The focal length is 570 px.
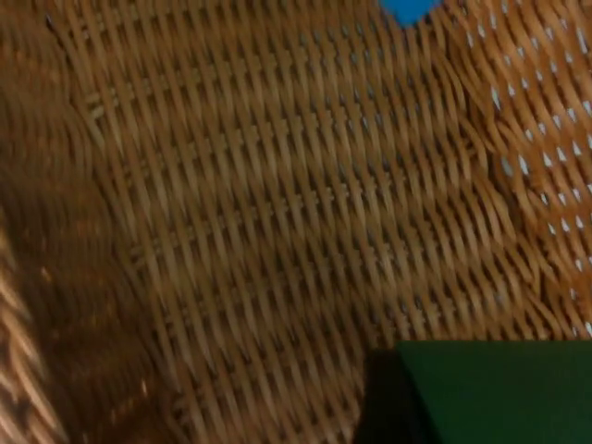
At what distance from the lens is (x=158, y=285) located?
0.571 feet

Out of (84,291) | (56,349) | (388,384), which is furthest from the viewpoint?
(84,291)

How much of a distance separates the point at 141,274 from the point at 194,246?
0.02 m

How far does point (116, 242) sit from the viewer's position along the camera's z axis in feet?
0.56

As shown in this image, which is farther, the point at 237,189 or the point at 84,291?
the point at 237,189

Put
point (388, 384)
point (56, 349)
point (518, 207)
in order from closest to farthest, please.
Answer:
point (388, 384) < point (56, 349) < point (518, 207)

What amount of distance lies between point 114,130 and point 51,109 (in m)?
0.02

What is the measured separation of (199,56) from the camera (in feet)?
0.62

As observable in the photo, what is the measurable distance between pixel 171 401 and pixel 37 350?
6.1 centimetres

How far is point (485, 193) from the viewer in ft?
0.67

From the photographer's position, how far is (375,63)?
0.20 metres

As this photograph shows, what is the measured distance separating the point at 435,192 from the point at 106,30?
122 millimetres

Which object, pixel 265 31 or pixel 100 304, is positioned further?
pixel 265 31

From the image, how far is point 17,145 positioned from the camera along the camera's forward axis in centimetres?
13.8

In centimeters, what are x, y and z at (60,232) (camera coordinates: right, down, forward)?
(-6.1, 0.0, 14.5)

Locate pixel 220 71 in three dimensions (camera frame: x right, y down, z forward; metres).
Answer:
(-0.026, -0.054, 0.189)

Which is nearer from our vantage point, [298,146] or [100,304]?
[100,304]

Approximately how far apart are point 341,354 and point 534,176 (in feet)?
0.30

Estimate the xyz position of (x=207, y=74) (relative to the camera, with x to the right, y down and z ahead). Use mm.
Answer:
(-30, -52, 188)

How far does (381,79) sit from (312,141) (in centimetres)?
3.6

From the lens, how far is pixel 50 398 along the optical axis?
0.12 metres

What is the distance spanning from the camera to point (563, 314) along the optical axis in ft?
0.66

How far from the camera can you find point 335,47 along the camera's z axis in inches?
7.94
